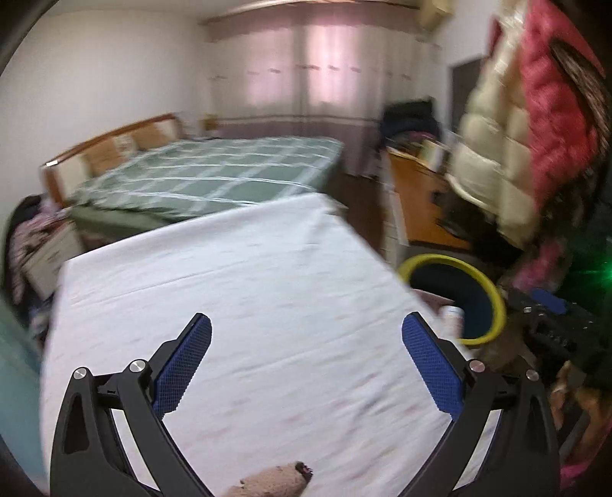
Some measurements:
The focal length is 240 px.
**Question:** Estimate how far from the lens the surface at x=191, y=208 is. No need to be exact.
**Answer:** In this image, the depth of the surface at x=191, y=208 is roughly 0.94 metres.

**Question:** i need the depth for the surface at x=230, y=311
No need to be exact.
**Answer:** The estimated depth of the surface at x=230, y=311 from the camera is 0.29 metres.

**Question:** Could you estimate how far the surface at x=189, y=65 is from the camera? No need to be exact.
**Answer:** Seen from the camera, the surface at x=189, y=65 lies at a depth of 2.27 metres.

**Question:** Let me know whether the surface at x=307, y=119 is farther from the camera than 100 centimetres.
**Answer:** Yep

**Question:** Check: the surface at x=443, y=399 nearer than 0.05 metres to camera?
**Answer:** Nope

